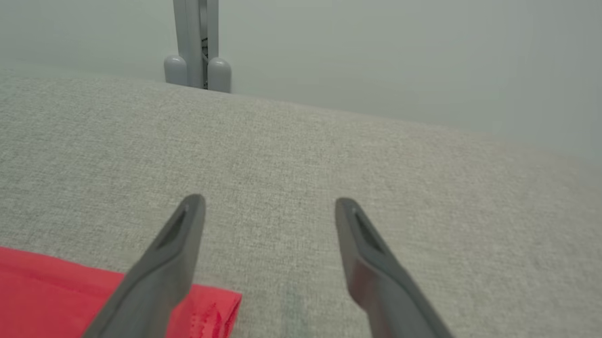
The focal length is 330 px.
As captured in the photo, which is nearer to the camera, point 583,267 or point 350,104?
point 583,267

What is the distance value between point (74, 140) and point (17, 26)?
503 mm

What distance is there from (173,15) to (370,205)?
45.0 centimetres

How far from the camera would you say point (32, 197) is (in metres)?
0.154

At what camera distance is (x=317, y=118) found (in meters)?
0.271

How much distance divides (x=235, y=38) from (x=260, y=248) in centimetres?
44.5

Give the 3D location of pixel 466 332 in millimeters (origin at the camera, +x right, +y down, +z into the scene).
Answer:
(74, 73, 147)

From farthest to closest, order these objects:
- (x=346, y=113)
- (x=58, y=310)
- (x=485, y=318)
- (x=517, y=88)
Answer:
(x=517, y=88) > (x=346, y=113) > (x=485, y=318) > (x=58, y=310)

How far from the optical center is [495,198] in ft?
0.733

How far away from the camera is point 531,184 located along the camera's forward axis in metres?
0.245

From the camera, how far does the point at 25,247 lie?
0.440 feet

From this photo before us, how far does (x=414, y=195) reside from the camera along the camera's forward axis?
0.686ft

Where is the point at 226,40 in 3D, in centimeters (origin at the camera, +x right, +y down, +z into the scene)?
(-11.7, -20.3, 52.4)

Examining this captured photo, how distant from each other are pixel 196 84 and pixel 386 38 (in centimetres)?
31.3

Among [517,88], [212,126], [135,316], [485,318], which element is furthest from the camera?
[517,88]

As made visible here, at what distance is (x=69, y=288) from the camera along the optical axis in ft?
0.405

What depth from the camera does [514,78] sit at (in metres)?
0.531

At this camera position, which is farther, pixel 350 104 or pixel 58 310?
pixel 350 104

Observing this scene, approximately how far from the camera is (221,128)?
0.757 feet

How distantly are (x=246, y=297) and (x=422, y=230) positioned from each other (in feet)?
0.346

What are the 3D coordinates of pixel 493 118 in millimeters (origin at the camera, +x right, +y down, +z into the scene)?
(320, -84, 581)

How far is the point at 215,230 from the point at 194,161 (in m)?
0.055

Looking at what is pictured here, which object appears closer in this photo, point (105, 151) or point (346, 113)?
point (105, 151)
